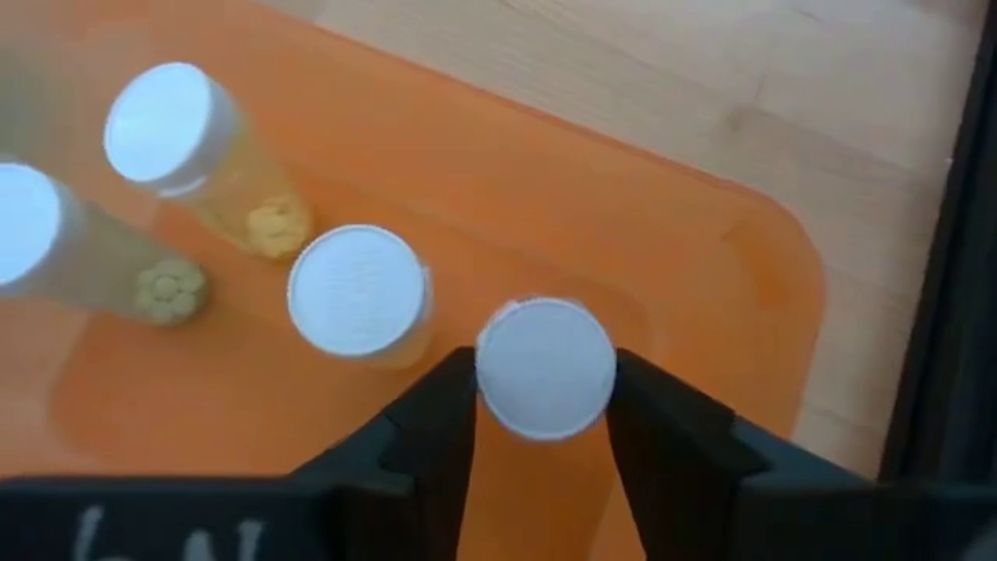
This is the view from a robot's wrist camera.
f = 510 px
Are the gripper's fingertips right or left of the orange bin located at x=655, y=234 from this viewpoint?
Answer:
left
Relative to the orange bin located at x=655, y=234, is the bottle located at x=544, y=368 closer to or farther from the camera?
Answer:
closer
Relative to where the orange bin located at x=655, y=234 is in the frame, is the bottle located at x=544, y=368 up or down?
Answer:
down
